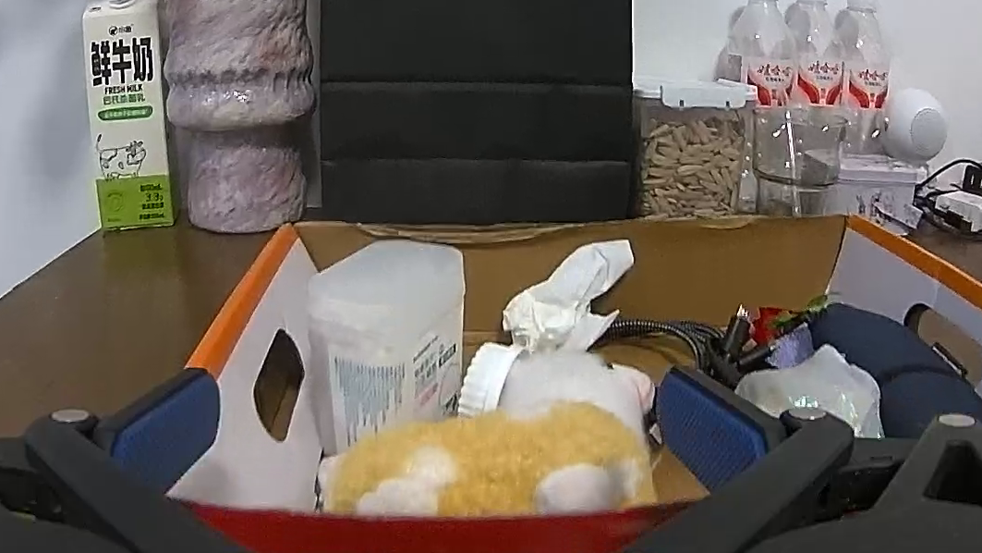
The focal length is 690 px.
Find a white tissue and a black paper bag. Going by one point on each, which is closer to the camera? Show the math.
White tissue: pixel (550, 316), depth ≈ 34.8 cm
Black paper bag: pixel (473, 61), depth ≈ 54.4 cm
Depths: 34.8 < 54.4
Answer: white tissue
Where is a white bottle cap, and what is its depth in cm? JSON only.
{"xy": [489, 370], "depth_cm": 25.9}
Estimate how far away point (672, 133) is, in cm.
55.4
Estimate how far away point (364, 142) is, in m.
0.56
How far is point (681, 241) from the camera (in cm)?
36.3
